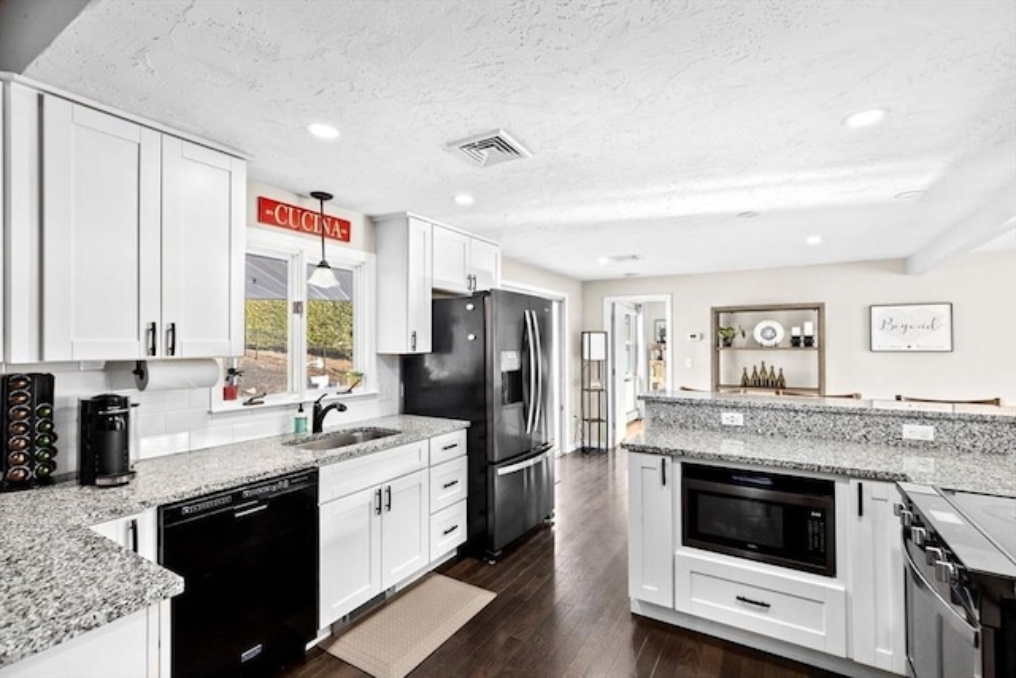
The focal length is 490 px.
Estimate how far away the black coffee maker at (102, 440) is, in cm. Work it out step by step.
Edges: (106, 393), (106, 486)
True size ~ 35.5 cm
Apparent size = 486 - 393 = 93 px
Distance from the camera = focal length * true size / apparent size = 490 * 35.5 / 93 = 187.0 cm
